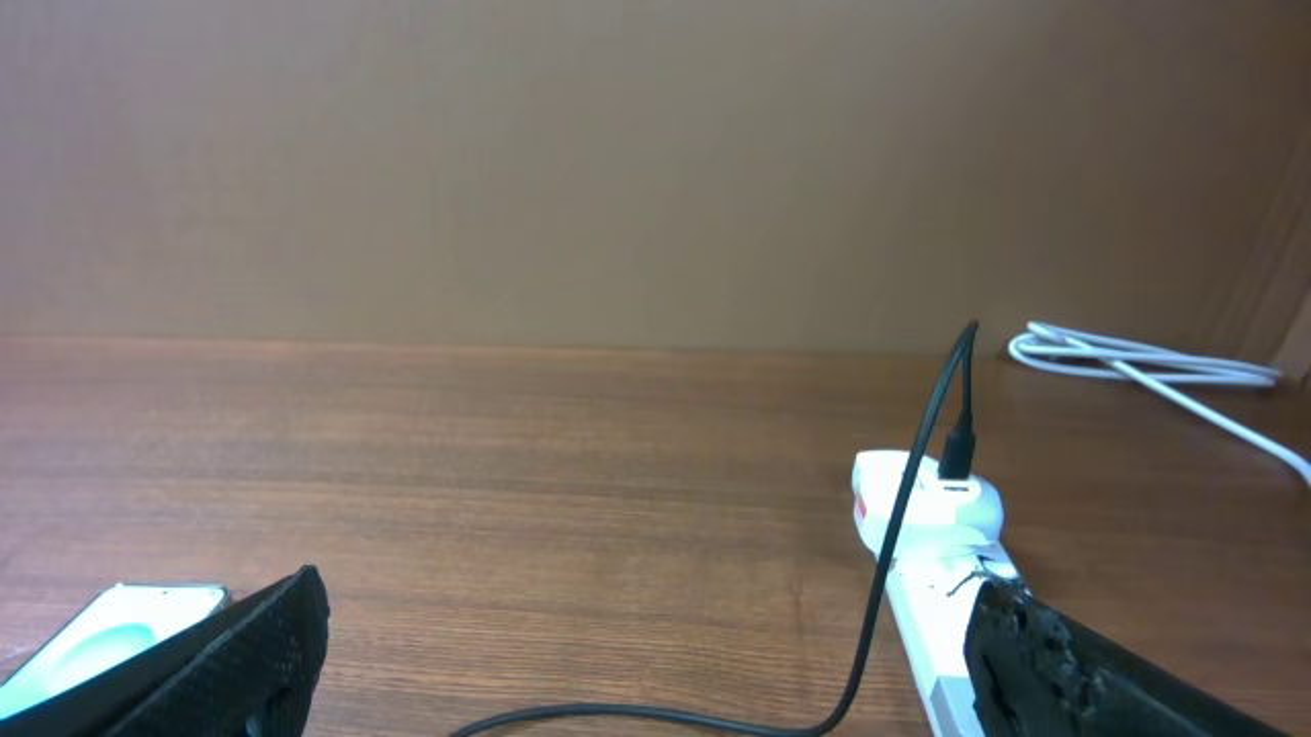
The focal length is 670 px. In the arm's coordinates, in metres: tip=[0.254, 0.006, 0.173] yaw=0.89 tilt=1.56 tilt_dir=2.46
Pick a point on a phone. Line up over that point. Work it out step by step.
Phone: at (138, 613)
Going straight down, the gripper lands: below the picture
Offset right in the picture ≈ -0.253 m
Offset up in the picture ≈ 0.171 m
Picture right, in the arm's axes = (cos(yaw), sin(yaw)) = (cos(0.89), sin(0.89)) = (0.629, 0.777)
Picture up, in the arm's axes = (-sin(yaw), cos(yaw)) = (-0.777, 0.629)
Move = offset right * picture right + offset up * picture up = -0.253 * (0.629, 0.777) + 0.171 * (-0.777, 0.629) = (-0.292, -0.089) m
New position = tip + move = (0.254, 0.006) + (-0.292, -0.089) = (-0.038, -0.083) m
Distance to move = sqrt((-0.292)^2 + (-0.089)^2) = 0.305 m
Lined up to begin with (within 0.02 m)? 0.305 >= 0.02, so no
